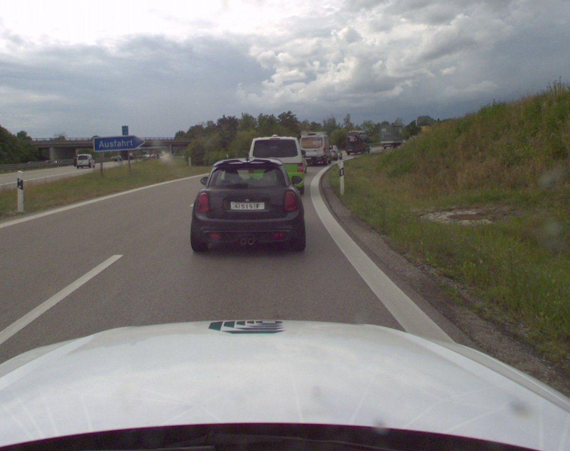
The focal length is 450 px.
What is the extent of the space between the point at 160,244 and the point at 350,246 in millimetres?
3084

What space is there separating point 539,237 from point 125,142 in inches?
1049

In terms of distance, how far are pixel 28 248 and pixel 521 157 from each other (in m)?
12.3

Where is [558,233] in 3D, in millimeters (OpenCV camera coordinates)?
(4417, 55, 8037)

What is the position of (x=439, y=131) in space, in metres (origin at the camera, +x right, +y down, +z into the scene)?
(8.56, -5.32, 25.96)

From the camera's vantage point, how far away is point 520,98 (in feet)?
61.0

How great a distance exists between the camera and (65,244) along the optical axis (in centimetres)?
750

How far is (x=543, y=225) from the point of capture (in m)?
8.33

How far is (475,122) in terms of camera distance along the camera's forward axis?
20022 millimetres

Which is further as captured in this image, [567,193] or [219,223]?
[567,193]

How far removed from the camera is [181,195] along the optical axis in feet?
50.1

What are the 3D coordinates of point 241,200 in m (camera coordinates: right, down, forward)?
(-0.66, -0.37, 6.53)

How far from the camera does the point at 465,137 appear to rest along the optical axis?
19419 millimetres

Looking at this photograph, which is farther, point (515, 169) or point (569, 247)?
point (515, 169)

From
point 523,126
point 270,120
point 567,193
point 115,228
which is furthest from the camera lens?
point 270,120

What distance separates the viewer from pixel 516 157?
13314 mm

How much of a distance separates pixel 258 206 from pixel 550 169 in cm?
835

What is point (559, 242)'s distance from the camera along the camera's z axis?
7523 mm

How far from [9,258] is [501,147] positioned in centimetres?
1399

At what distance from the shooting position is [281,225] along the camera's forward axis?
6522 millimetres

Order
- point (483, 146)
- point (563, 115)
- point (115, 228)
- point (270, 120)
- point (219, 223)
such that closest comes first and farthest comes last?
1. point (219, 223)
2. point (115, 228)
3. point (563, 115)
4. point (483, 146)
5. point (270, 120)

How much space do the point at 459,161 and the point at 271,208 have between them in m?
12.2

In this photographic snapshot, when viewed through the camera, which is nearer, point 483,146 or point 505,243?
point 505,243
